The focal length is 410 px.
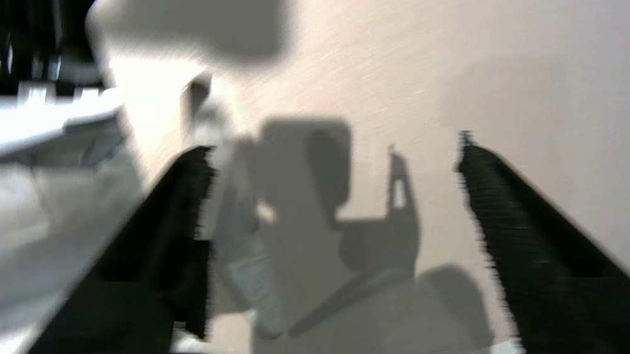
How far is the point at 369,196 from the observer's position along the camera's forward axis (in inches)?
8.22

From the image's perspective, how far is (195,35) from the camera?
0.184 meters

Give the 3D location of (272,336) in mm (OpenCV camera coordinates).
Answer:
(-24, 89, 225)

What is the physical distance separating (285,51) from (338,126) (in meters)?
0.043

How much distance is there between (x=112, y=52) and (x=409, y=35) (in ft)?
0.454

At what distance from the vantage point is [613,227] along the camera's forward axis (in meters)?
0.231

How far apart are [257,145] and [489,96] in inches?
4.61

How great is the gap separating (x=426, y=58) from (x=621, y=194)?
138mm

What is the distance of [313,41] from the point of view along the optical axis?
187 millimetres

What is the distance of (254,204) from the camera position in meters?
0.204

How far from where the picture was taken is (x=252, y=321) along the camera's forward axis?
222 millimetres

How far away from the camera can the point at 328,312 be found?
22.3 centimetres

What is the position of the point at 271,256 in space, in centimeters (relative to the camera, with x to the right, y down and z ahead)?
(-2.3, 4.2, 21.3)

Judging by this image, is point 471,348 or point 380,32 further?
point 471,348

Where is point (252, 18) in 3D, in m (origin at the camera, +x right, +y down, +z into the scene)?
(-0.029, -0.073, 0.184)

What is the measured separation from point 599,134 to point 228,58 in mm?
196

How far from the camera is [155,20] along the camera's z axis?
7.15 inches

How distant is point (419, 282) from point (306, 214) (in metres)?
0.074

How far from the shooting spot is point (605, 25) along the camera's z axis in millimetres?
206
